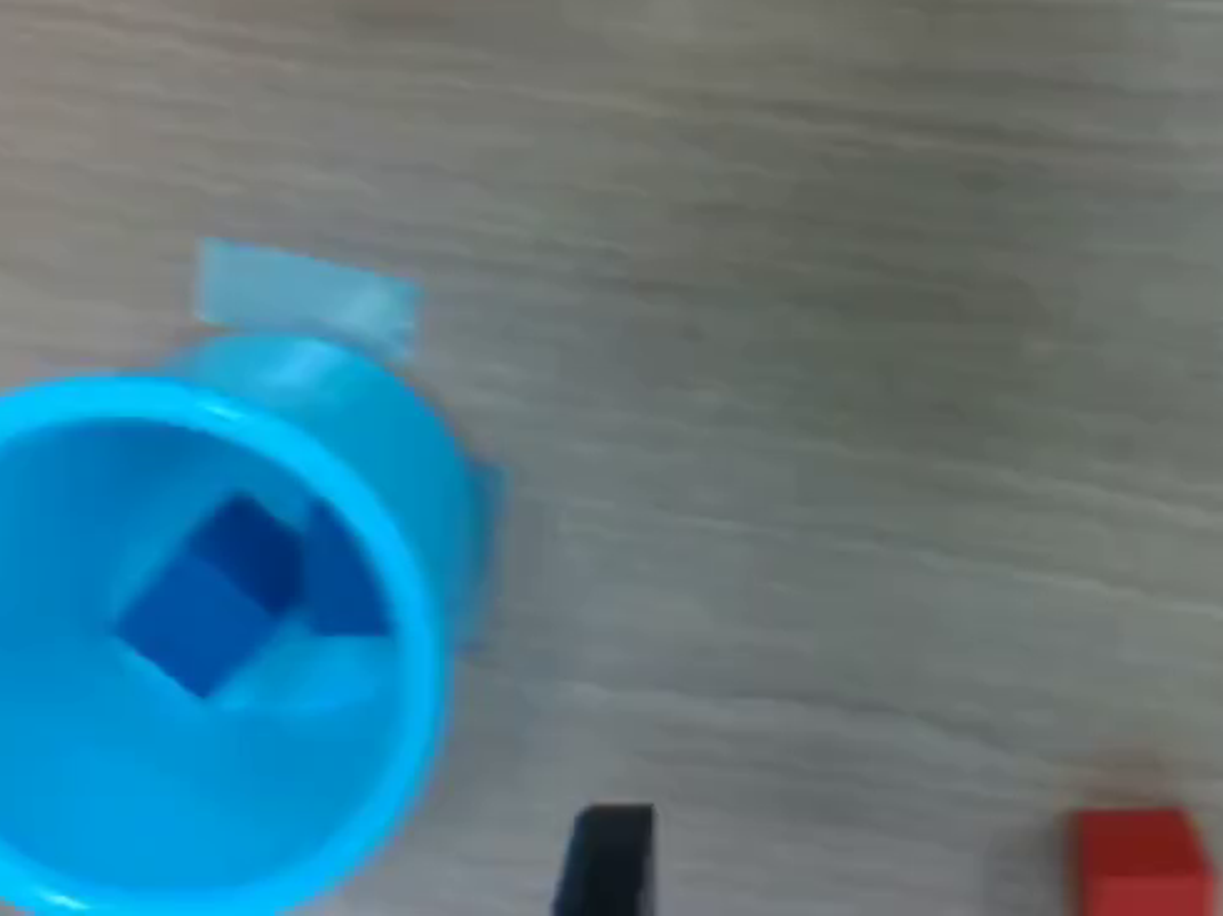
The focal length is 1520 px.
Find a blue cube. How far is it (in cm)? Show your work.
Position in the image: (210, 610)
Endpoints: (175, 557), (267, 638)
Span in the image = √((267 - 175)² + (638 - 557)²) = 123 px
Real span ≈ 2.3 cm
Depth = focal length · real span / span in the image = 1520 · 2.3 / 123 = 28.4 cm
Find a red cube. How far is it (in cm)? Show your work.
Position in the image: (1141, 864)
Endpoints: (1074, 862), (1209, 862)
Span in the image = 1209 - 1074 = 135 px
Real span ≈ 2.7 cm
Depth = focal length · real span / span in the image = 1520 · 2.7 / 135 = 30.4 cm
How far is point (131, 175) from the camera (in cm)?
31.0
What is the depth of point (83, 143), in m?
0.308
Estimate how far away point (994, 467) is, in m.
0.321
